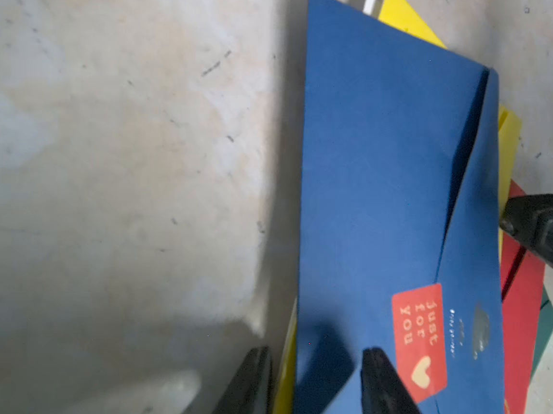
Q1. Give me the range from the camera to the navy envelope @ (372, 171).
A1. Roughly 10.1 cm.

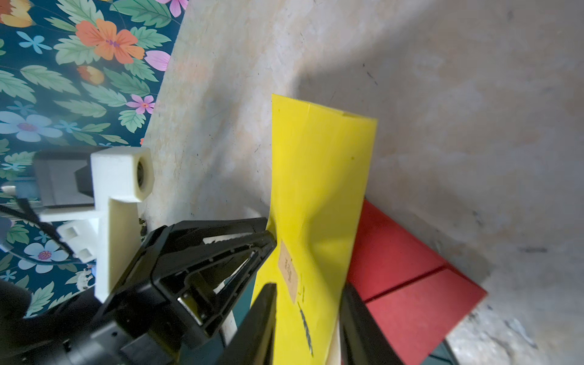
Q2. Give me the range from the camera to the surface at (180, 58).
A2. Roughly 34.9 cm.

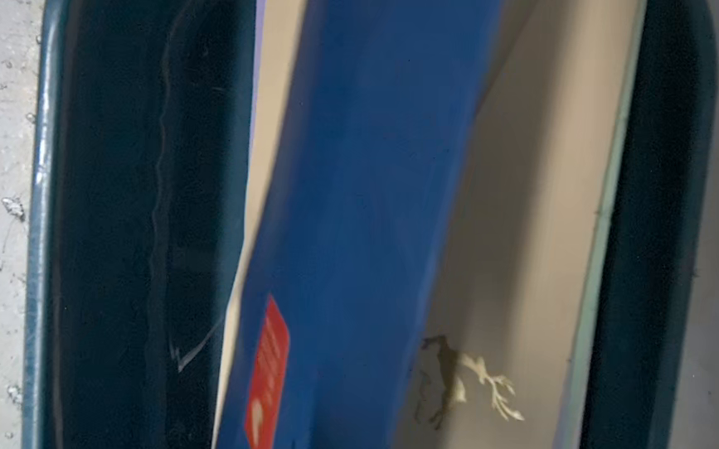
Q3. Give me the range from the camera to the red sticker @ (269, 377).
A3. Roughly 12.7 cm.

